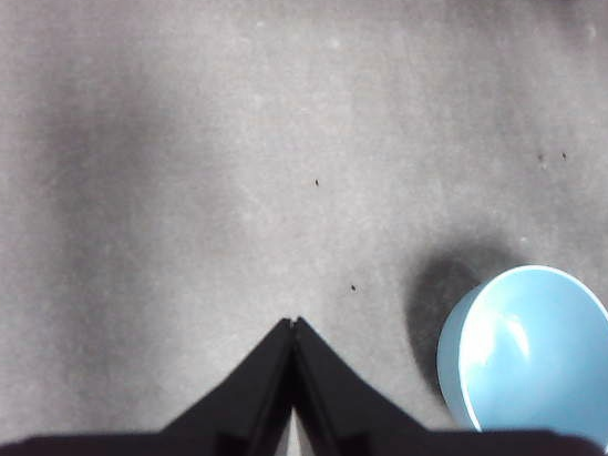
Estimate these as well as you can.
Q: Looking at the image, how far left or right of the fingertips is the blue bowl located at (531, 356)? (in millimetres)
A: 163 mm to the right
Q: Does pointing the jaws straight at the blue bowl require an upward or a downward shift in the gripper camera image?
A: down
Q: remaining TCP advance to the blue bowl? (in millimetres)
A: 179 mm
